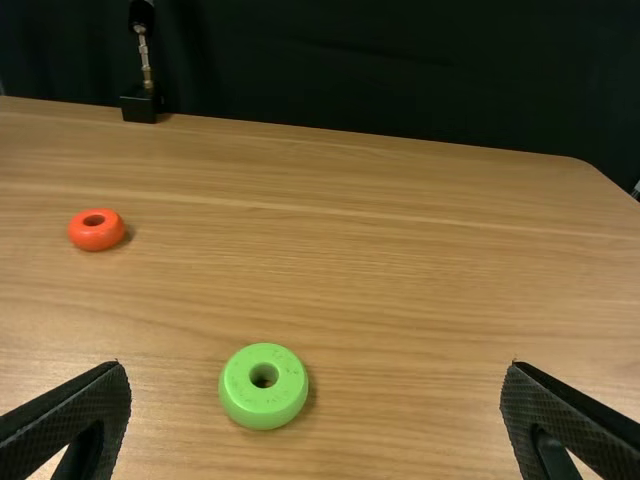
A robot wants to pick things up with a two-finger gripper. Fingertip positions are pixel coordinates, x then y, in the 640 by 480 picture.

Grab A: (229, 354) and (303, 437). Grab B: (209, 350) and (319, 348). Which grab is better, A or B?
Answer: A

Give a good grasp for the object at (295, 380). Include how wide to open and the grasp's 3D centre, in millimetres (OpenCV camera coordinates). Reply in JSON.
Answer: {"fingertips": [[201, 391], [323, 394]], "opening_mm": 74, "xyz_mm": [-31, 93, 237]}

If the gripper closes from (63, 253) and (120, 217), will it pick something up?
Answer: Yes

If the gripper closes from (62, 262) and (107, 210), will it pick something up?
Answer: Yes

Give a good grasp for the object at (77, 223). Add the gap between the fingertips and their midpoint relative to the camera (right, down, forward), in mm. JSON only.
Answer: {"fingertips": [[57, 244], [138, 227]], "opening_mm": 64, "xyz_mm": [-187, -5, 336]}

